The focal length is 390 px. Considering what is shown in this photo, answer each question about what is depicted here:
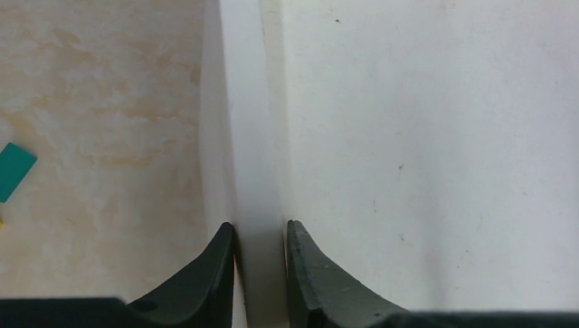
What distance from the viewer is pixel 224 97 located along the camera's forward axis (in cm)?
13.6

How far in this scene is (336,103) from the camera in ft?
0.56

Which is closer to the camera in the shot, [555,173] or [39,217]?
[555,173]

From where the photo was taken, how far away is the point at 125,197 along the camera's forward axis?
1.196 ft

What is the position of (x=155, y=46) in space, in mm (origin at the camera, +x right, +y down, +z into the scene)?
(-141, -122, 404)

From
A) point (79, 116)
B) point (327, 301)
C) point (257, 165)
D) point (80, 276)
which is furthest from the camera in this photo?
point (79, 116)

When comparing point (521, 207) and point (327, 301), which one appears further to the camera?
point (521, 207)

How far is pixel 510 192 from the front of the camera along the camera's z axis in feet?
0.61

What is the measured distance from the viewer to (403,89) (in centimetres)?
18.1

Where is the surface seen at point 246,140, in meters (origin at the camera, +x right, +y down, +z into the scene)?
(-0.014, -0.008, 0.129)

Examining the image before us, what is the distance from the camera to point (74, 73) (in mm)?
378

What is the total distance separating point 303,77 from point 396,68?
4.4cm

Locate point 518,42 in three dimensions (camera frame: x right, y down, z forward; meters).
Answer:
(0.112, -0.059, 0.200)

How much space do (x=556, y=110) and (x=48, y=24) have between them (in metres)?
0.43

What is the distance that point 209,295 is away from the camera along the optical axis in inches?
3.09

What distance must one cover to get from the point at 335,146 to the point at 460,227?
67mm

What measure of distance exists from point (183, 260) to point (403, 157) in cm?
26.1

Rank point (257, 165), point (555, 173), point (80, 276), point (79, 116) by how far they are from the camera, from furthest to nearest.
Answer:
point (79, 116) → point (80, 276) → point (555, 173) → point (257, 165)

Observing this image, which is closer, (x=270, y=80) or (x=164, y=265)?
(x=270, y=80)

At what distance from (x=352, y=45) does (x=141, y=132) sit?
0.27 metres

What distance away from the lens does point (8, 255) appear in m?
0.33

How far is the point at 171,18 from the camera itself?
41.5 centimetres

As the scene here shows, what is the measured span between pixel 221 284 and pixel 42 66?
0.38 metres
